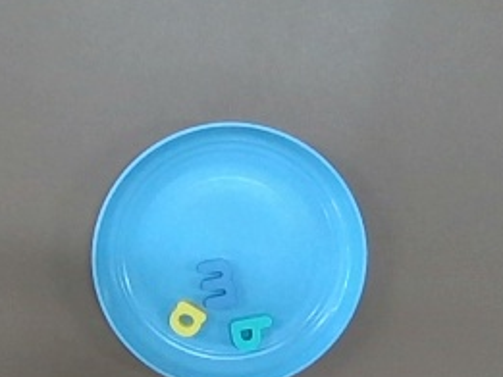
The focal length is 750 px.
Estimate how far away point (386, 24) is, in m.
0.530
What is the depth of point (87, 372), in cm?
57.9
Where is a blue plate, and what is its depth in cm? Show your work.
Pixel: (230, 231)
Edges: (93, 256), (367, 256)
Span in pixels = 367 − 93 = 274 px
Real span ≈ 19.7 cm
Depth = focal length × real span ÷ span in pixels = 750 × 19.7 ÷ 274 = 53.9 cm
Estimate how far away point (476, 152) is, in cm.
54.8
